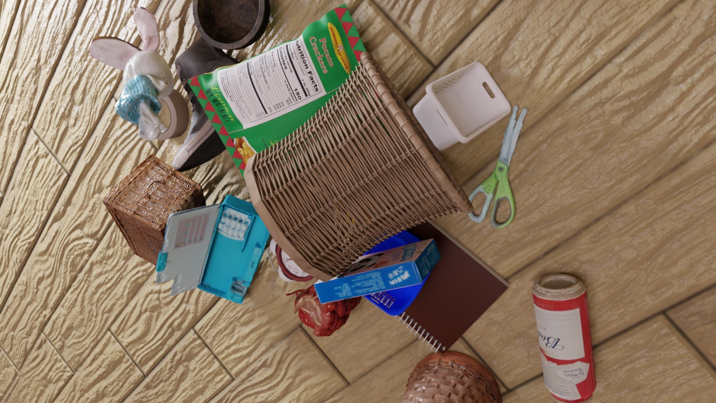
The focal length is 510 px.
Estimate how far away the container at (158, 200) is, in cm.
89.6
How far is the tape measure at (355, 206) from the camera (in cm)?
80.2
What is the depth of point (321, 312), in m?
0.785
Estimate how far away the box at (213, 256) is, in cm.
88.9
